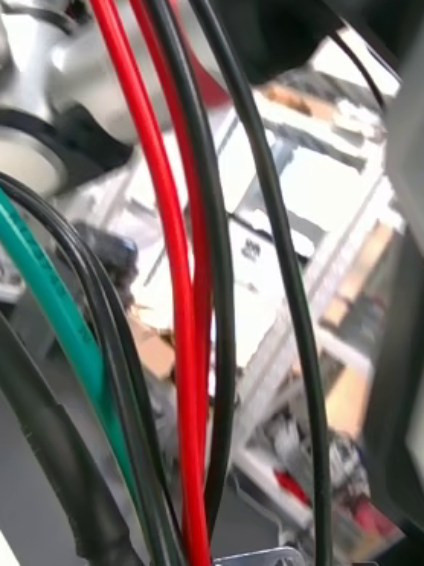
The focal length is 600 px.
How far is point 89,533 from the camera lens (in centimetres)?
7.6

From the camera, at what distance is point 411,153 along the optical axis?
0.741 feet

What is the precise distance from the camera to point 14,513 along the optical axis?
1.63 m

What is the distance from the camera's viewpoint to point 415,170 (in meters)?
0.23

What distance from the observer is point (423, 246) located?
0.23 metres

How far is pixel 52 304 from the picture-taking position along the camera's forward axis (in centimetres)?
7.9

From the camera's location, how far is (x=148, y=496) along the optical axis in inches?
2.99
